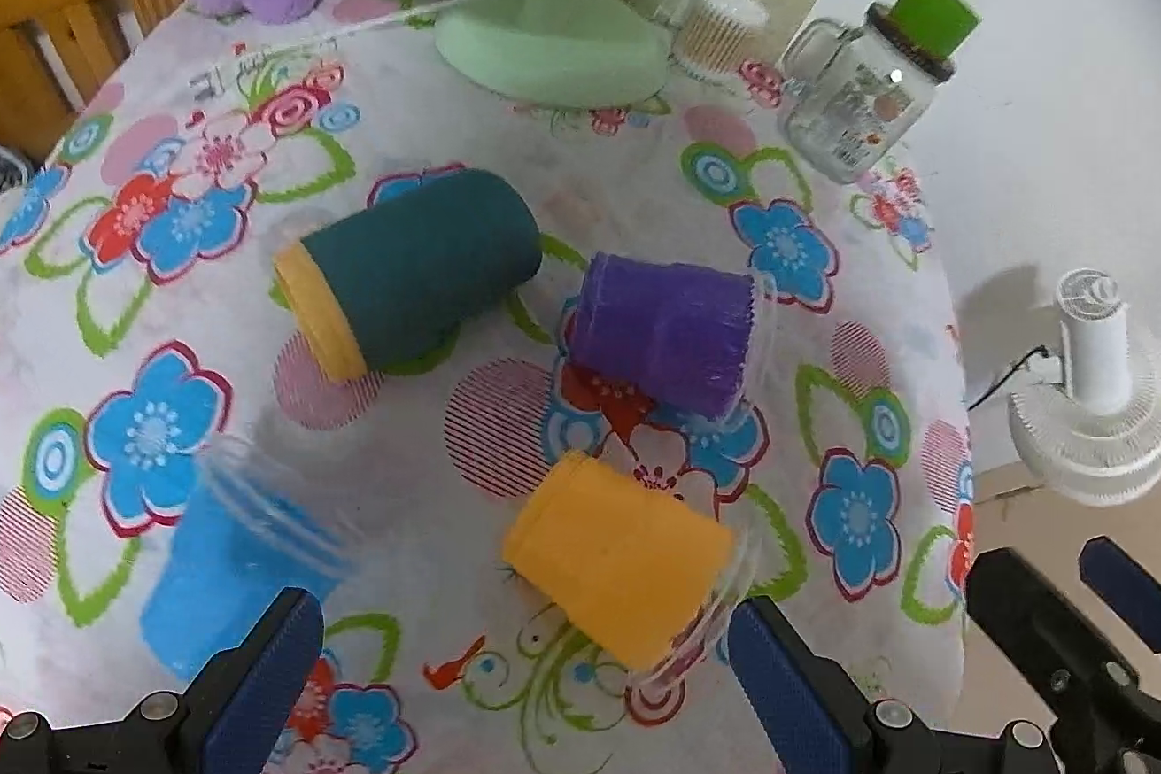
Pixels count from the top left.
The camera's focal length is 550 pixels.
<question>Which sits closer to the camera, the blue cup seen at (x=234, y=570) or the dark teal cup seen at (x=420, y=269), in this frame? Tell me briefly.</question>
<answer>It looks like the blue cup is nearer.</answer>
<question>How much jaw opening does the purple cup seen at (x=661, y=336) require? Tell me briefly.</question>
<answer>It's about 2.9 inches across.</answer>
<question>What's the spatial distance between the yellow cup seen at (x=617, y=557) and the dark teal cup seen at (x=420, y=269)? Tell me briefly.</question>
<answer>Roughly 5.4 inches in a straight line.</answer>
